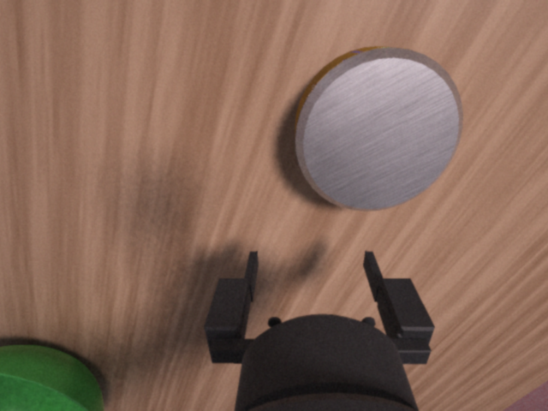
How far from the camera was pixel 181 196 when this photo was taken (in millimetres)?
206

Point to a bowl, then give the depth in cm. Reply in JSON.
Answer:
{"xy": [13, 390], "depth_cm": 32.3}

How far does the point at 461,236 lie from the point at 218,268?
0.622 ft

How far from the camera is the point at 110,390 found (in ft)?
1.101

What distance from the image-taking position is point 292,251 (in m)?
0.225

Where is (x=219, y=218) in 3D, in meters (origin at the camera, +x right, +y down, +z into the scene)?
(-0.039, 0.010, 0.213)

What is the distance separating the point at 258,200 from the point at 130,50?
11.3 centimetres

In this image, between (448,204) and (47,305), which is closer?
(448,204)

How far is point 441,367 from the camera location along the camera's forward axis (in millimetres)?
289

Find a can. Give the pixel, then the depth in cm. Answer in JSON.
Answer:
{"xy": [378, 128], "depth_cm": 14.0}

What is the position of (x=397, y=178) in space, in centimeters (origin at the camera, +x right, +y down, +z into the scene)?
(6.7, -1.5, 15.2)

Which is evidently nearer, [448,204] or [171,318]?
[448,204]

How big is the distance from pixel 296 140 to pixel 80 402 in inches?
11.41

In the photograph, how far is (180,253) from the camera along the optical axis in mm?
232

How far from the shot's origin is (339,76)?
130mm

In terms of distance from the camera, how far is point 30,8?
0.156 meters

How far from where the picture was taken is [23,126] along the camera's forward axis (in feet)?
0.616

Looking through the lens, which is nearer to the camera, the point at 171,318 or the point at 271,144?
the point at 271,144

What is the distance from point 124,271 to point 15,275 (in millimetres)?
92
